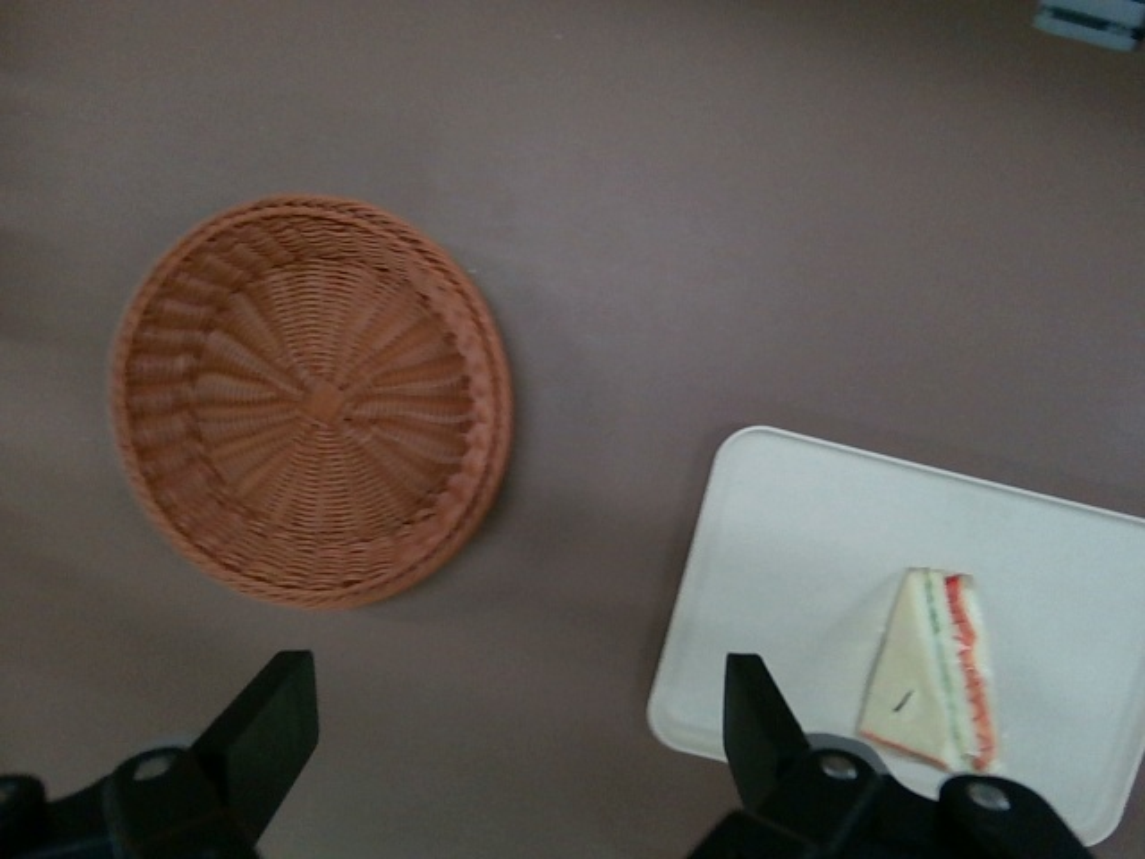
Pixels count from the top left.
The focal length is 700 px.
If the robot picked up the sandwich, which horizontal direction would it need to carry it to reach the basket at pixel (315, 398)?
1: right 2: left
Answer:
2
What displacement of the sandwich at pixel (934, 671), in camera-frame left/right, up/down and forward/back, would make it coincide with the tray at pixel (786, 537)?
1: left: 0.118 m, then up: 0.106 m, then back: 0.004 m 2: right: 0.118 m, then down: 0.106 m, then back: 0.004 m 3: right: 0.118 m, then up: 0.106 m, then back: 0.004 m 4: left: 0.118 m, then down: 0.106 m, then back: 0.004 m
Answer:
1
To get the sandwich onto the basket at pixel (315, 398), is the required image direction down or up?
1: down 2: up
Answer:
2
